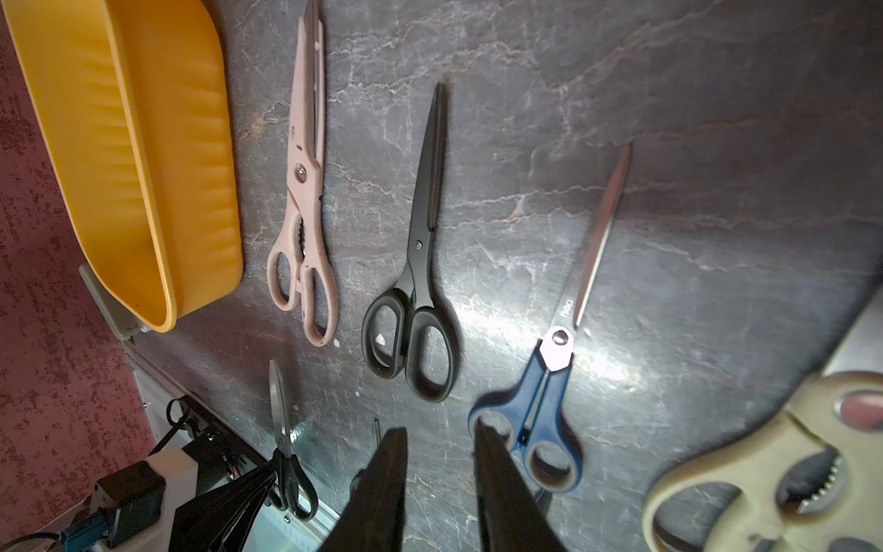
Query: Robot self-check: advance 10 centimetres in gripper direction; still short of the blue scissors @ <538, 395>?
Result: no
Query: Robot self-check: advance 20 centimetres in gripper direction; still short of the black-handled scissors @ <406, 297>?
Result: no
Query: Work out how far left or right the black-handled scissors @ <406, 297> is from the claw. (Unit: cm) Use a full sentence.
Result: Seen from the wrist camera, the black-handled scissors @ <406, 297> is offset from the fingertips by 2.0 centimetres left.
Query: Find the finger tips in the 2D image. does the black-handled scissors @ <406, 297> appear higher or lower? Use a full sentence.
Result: The black-handled scissors @ <406, 297> is higher in the 2D image.
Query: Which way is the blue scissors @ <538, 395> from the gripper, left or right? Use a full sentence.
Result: The side of the gripper that the blue scissors @ <538, 395> is on is the right.
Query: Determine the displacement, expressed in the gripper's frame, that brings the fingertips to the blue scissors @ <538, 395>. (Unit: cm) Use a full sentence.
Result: Measured from the fingertips in the gripper's own frame, the blue scissors @ <538, 395> lies 5.5 centimetres right, 4.4 centimetres down and 6.1 centimetres forward.
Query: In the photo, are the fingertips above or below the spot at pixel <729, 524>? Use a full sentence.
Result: In the photo, the fingertips are above the spot at pixel <729, 524>.
